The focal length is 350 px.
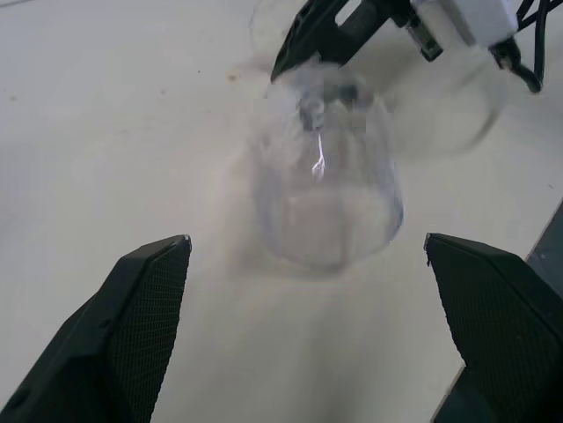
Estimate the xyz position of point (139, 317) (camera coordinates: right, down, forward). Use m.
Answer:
(-0.028, 0.020, 0.067)

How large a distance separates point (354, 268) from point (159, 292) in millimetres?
130

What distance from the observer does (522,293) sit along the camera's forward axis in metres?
0.07

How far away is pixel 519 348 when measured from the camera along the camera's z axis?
0.210 ft

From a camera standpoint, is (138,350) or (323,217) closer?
(138,350)

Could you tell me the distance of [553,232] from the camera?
226 mm

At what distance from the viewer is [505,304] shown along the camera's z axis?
0.224 feet

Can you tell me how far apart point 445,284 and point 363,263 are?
10.1 cm

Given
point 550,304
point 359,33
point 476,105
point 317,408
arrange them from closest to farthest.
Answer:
1. point 550,304
2. point 317,408
3. point 359,33
4. point 476,105

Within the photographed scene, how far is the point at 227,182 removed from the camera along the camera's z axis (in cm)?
21.2

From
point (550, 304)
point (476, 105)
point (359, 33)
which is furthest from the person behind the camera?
point (476, 105)

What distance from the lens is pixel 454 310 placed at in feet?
0.28

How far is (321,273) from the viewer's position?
0.19 m

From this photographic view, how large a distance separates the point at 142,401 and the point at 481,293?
74mm

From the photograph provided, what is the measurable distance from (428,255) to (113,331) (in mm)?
85

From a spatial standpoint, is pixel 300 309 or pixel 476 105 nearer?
pixel 300 309

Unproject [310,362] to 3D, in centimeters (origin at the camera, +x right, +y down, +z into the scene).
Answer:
(1.3, 6.6, 15.3)

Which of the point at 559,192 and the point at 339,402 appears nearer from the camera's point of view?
the point at 339,402

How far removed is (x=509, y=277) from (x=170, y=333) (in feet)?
0.25

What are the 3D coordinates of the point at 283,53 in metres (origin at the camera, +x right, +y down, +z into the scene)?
(0.001, -0.102, 0.218)

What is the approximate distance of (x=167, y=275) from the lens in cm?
8.4

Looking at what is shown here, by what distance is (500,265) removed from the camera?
2.87 inches

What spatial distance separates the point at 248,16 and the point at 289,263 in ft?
0.81
